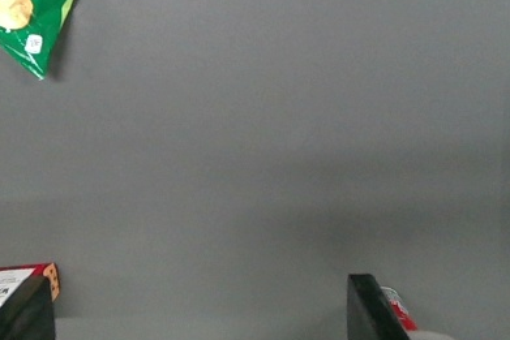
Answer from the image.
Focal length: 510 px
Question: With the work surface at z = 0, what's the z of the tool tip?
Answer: roughly 16.8 in

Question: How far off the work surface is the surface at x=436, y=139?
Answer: roughly 0.0 in

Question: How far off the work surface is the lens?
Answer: roughly 22.8 in

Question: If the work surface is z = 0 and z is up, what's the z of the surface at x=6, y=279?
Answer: roughly 1.2 in

